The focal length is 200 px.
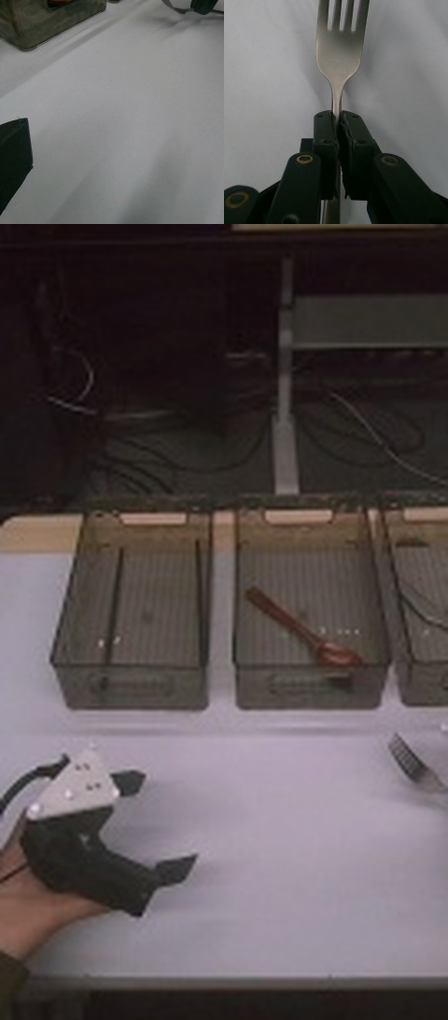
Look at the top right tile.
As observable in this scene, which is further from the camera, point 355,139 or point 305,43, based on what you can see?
point 305,43

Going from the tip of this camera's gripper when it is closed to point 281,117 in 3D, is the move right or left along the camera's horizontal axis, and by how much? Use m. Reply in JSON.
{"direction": "left", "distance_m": 0.030}

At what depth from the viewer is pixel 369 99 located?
0.124 metres

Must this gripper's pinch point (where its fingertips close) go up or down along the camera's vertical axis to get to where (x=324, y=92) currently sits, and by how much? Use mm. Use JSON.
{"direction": "up", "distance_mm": 18}

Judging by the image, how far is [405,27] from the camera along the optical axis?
12.6 cm

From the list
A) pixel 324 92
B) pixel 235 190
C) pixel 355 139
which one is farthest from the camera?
pixel 324 92

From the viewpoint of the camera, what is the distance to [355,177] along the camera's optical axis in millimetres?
76

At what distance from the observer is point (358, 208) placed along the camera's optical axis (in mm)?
103

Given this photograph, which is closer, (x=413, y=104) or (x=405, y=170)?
(x=405, y=170)

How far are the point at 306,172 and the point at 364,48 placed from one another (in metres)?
0.086

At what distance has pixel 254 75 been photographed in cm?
11.9

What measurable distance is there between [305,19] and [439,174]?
123mm

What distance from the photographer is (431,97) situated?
5.00 inches

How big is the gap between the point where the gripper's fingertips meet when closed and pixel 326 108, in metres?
0.009

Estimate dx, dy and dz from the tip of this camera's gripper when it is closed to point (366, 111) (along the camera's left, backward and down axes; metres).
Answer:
(-0.021, -0.011, -0.007)

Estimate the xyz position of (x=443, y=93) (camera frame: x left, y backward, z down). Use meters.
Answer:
(-0.064, -0.128, -0.011)

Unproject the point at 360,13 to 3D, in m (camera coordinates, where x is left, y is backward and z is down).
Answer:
(-0.011, -0.093, -0.045)

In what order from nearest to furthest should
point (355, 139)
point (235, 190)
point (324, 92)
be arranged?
point (235, 190) → point (355, 139) → point (324, 92)

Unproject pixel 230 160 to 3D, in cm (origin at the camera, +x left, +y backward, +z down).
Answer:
(6.4, -11.7, 3.0)

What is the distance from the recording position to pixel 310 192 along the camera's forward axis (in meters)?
0.054

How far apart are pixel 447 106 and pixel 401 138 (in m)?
0.033

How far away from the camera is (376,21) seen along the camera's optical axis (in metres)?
0.125

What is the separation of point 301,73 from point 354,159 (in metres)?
0.068

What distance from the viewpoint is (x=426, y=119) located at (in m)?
0.127

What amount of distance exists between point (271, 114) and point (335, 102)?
45mm

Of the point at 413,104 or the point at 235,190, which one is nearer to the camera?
the point at 235,190

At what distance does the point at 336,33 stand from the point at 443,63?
72 mm
